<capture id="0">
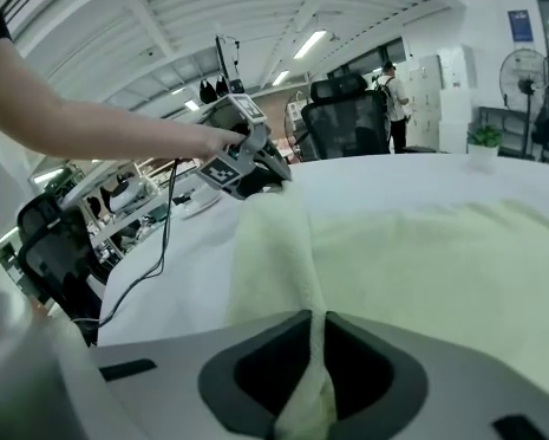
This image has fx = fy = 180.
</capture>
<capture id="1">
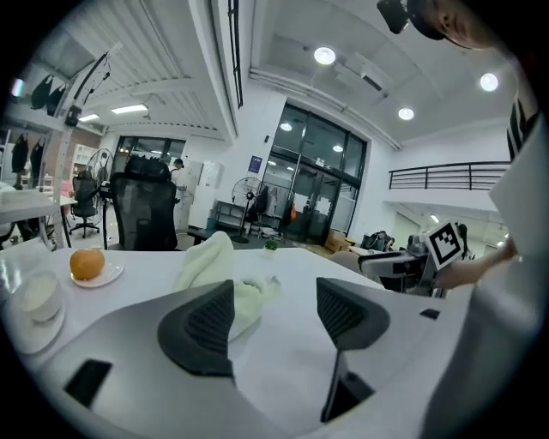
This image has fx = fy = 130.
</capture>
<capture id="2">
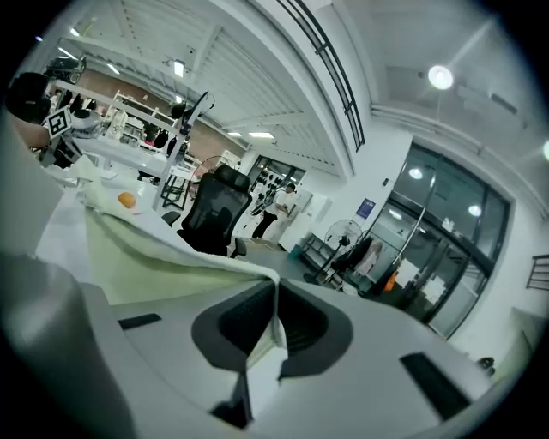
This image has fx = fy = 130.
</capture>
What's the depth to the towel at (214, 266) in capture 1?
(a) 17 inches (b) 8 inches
b
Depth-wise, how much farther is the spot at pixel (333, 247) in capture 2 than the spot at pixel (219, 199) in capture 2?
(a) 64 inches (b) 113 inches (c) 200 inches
a
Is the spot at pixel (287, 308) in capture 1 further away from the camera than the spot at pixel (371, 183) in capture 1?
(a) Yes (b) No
b
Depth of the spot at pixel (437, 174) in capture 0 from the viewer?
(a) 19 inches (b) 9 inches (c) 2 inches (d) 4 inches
b
